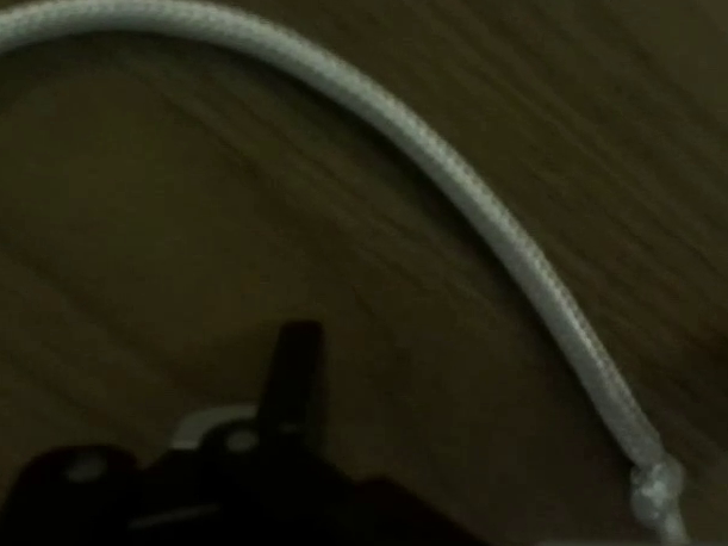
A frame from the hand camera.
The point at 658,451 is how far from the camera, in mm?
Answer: About 167 mm.
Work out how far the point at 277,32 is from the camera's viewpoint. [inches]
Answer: About 5.7 in.
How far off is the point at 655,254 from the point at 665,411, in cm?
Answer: About 3.1 cm.
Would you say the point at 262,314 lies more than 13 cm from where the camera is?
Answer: Yep.
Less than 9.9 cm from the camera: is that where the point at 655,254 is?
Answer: Nope.
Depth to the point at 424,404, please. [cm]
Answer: About 16.7 cm.
